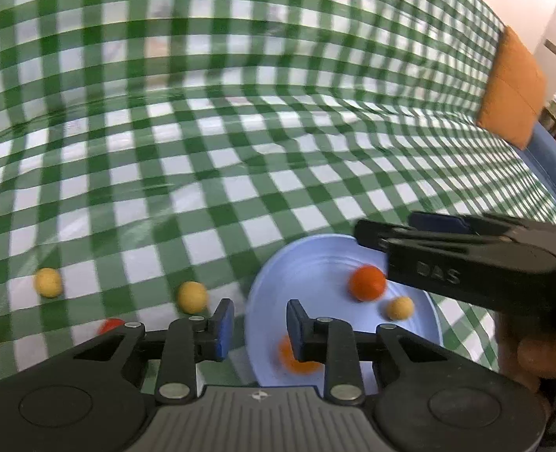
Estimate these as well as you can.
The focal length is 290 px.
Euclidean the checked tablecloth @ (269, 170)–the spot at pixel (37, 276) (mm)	276
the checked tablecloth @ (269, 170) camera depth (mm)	348
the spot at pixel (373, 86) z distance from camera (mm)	549
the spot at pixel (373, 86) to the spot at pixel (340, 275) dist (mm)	460
